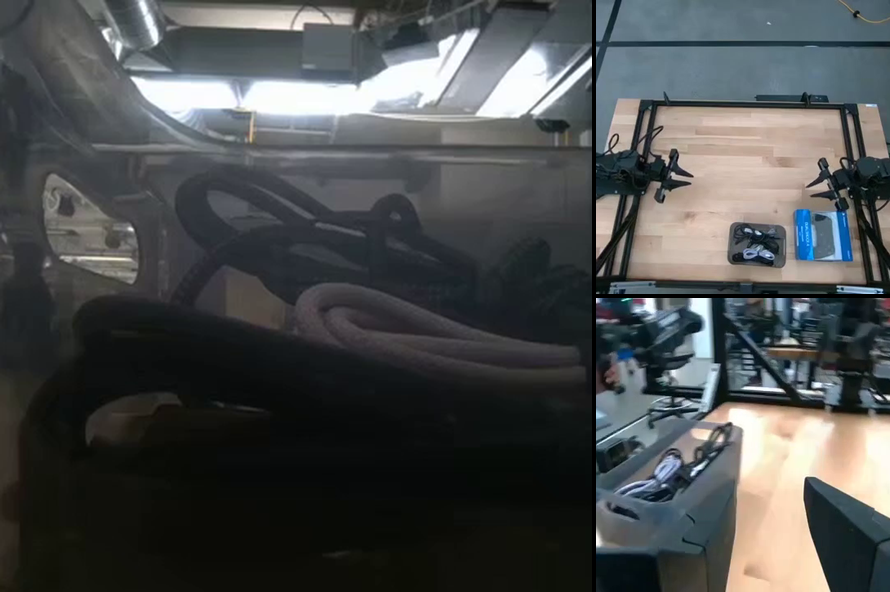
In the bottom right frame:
What distance along the pointing axis separates the jaws from the tray at (673, 464)?
248 millimetres or so.
Sideways move to line up with the tray at (673, 464), please.
119 millimetres left, more or less.
